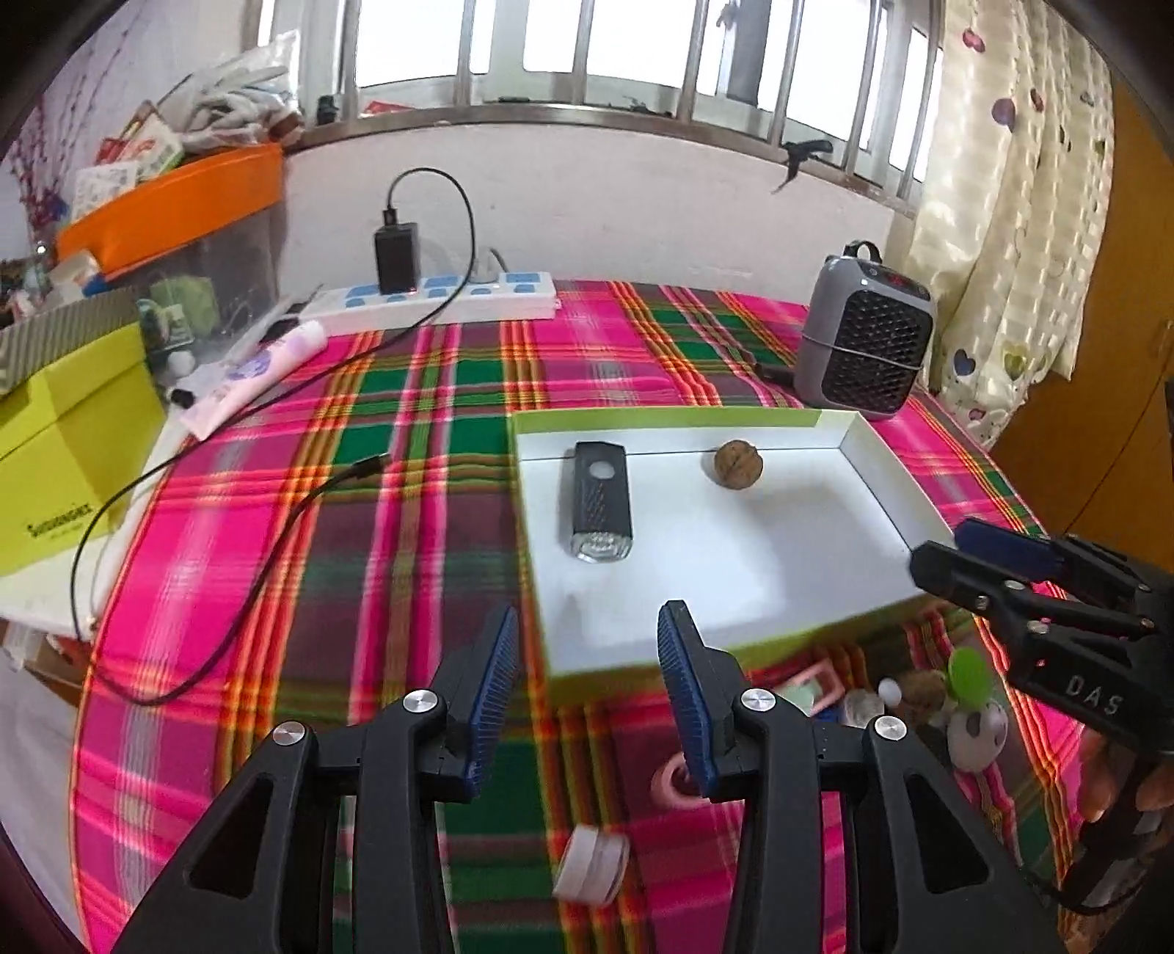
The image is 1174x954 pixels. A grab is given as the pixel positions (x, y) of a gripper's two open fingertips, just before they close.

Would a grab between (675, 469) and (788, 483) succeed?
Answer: Yes

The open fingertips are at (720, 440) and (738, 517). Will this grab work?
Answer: No

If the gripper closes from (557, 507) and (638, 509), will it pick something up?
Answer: Yes

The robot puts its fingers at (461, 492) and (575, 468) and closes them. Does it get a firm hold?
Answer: No

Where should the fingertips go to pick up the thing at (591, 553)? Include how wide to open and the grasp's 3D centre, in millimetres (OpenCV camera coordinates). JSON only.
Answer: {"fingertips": [[550, 506], [644, 512]], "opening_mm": 49, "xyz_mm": [6, 5, 232]}

